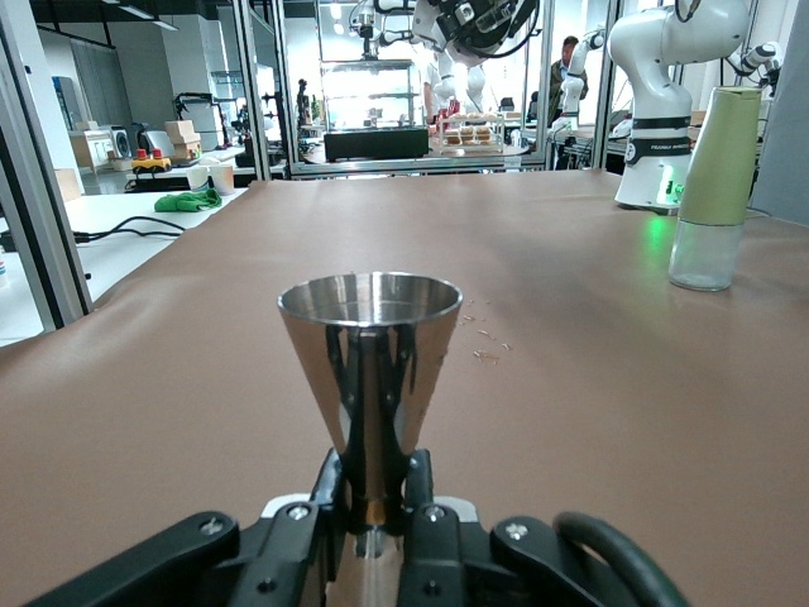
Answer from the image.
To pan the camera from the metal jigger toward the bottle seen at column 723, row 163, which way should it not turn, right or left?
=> Left
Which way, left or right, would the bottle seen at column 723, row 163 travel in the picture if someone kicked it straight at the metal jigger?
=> Left
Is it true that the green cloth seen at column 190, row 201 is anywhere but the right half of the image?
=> Yes
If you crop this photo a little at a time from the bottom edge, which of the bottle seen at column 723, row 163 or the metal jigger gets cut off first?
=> The metal jigger
